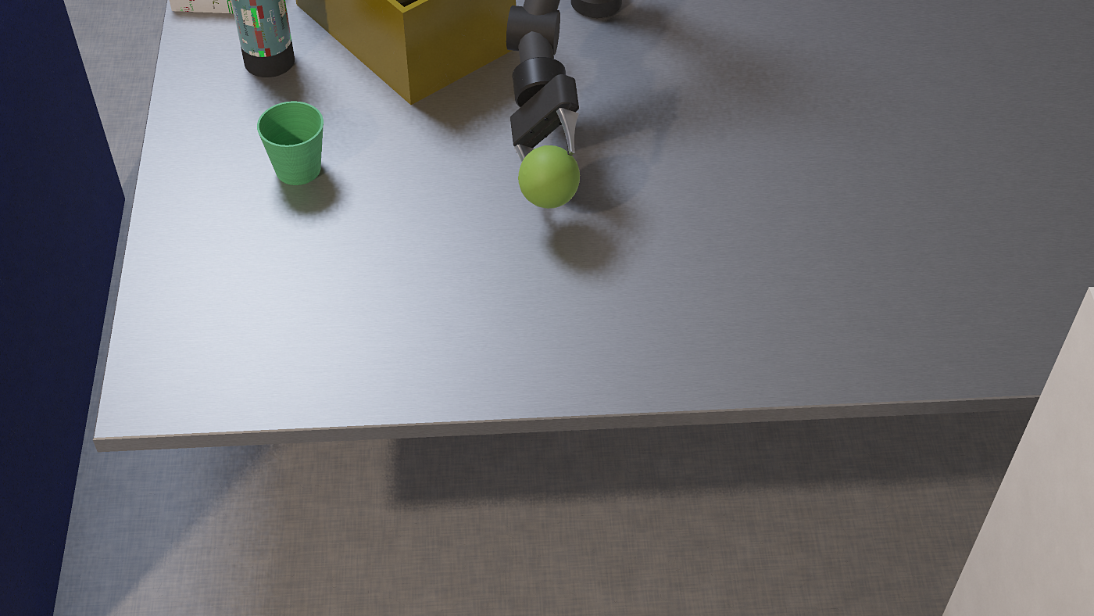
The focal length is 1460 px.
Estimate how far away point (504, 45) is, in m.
2.205
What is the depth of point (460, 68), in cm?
217.0
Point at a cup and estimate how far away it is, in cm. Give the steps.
Pixel: (291, 131)
Endpoints: (290, 102), (290, 184)
Size in the image = 184 - 102 = 82 px
Physical size ≈ 11.4 cm
Distance = focal length * physical size / size in the image = 1460 * 11.4 / 82 = 203.0 cm
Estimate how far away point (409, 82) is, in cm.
211.3
